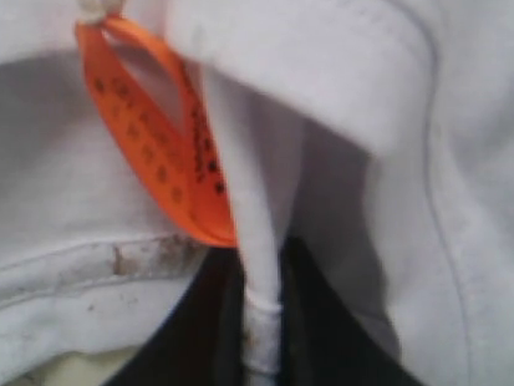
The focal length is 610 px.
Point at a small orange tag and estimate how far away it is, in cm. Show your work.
Pixel: (176, 161)
Edge pixels: (106, 17), (220, 246)
Size in pixels = √((220 − 106)² + (246 − 17)²) = 256 px
Physical size ≈ 4.4 cm
Depth = focal length × physical size ÷ size in pixels = 610 × 4.4 ÷ 256 = 10.5 cm
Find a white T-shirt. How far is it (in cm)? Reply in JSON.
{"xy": [488, 151], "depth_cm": 12.2}
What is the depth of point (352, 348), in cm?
7.9
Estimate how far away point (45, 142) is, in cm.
12.1
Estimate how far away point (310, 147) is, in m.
0.12
